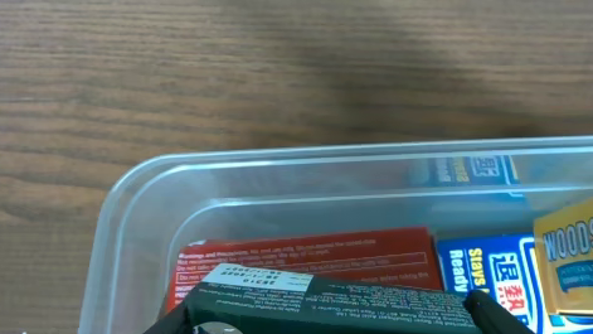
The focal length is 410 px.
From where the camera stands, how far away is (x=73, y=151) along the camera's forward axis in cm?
23.2

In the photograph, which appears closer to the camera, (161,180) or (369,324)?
(369,324)

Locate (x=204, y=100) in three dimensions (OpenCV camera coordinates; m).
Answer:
(-0.052, -0.038, 0.239)

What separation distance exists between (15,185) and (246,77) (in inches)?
5.36

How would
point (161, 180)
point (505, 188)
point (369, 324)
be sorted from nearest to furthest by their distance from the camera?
1. point (369, 324)
2. point (161, 180)
3. point (505, 188)

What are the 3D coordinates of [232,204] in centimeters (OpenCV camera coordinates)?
(-2.1, 1.3, 13.8)

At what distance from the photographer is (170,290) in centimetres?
13.1

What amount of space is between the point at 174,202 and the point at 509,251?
140 millimetres

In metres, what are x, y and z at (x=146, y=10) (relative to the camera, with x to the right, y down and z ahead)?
(-0.093, -0.098, 0.263)

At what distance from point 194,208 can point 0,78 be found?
0.194m

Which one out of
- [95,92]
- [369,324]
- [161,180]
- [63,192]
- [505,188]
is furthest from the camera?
[95,92]

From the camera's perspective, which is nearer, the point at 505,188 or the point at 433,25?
the point at 505,188

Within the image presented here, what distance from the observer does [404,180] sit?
0.430 ft

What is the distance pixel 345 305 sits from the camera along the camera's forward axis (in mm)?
79

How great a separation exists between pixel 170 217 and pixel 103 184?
0.115 m

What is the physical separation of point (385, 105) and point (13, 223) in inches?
8.19

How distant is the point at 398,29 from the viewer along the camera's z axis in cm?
25.1

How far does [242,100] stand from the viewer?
0.782 ft

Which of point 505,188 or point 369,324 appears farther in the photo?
point 505,188

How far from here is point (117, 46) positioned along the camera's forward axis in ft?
0.836

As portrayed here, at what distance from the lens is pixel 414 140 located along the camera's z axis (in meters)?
0.226

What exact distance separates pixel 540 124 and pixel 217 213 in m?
0.192

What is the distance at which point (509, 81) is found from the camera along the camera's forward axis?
236 millimetres
